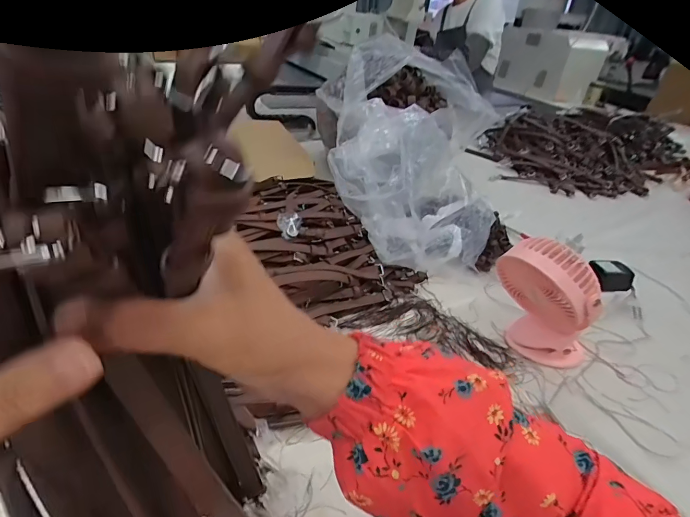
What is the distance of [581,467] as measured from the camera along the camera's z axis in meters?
0.25

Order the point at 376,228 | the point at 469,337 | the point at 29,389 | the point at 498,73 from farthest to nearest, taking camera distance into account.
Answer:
the point at 498,73, the point at 376,228, the point at 469,337, the point at 29,389

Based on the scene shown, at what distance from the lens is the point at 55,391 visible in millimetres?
144

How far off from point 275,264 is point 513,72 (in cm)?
196.9

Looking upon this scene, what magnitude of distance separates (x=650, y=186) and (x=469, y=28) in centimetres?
92.3

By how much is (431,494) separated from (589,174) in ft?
3.92

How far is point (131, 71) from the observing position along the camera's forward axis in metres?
0.15

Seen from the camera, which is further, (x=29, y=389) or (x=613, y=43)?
(x=613, y=43)

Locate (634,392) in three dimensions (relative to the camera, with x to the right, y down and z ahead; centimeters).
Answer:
(41.4, 19.2, 58.5)

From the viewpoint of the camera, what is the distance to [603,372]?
0.60 metres

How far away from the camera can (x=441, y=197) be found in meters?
0.80

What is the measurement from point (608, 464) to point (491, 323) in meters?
0.43

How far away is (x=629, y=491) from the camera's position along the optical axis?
24.2 cm

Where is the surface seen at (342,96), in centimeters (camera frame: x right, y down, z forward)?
(-0.5, -35.1, 88.6)

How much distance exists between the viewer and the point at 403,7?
143.6 cm

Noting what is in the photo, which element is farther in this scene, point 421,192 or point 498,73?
point 498,73

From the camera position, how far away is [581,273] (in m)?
0.53

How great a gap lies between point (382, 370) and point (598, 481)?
0.15m

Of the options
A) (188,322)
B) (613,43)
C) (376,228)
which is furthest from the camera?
(613,43)

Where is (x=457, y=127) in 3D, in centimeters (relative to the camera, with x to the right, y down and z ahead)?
(25.3, -29.7, 92.5)

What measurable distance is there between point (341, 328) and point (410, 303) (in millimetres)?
137

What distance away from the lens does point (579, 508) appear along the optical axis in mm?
235

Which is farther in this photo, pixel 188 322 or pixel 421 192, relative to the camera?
pixel 421 192
